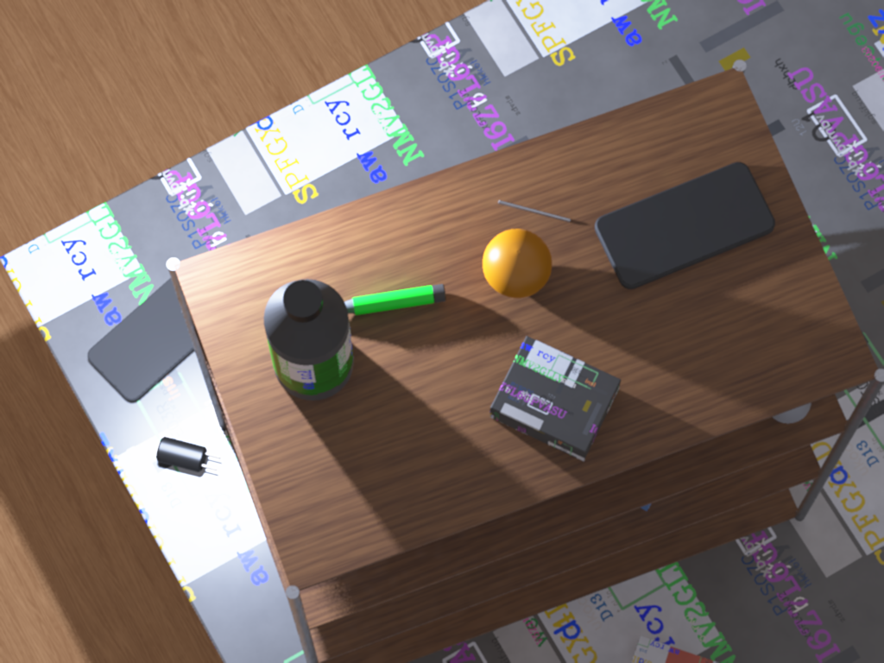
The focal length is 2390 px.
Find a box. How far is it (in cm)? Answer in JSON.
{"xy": [554, 398], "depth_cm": 191.8}
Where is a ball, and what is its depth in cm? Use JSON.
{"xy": [517, 263], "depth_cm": 192.5}
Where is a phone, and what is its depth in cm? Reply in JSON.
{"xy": [144, 345], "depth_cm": 245.3}
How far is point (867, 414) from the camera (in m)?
2.437
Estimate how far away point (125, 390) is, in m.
2.438
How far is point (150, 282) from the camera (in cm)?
248.4
